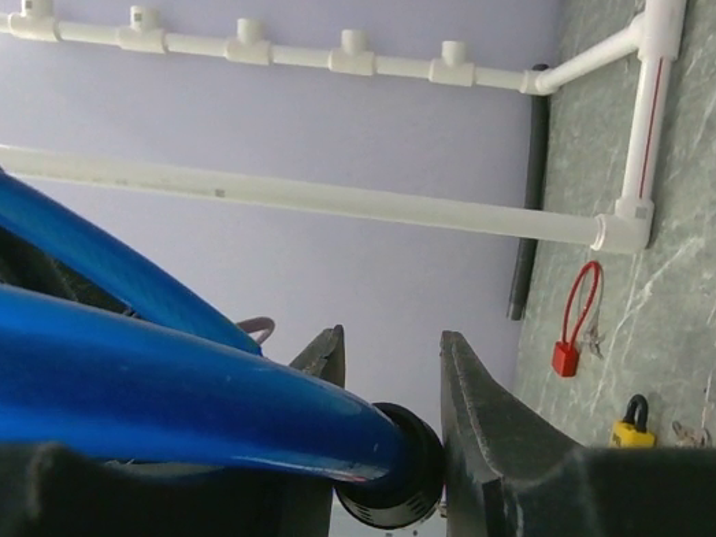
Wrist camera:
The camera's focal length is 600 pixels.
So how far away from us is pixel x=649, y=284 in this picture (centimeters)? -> ~51.1 centimeters
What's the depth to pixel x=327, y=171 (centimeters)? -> ~91.8 centimeters
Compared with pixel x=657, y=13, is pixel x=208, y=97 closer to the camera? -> no
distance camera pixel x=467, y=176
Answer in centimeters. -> ~91.1 centimeters
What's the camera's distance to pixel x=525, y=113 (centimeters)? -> ~89.9 centimeters
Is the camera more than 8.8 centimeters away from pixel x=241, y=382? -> no
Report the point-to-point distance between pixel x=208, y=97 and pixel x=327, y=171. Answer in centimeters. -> ~20.7 centimeters
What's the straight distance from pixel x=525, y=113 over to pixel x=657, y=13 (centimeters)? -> ~41.3 centimeters
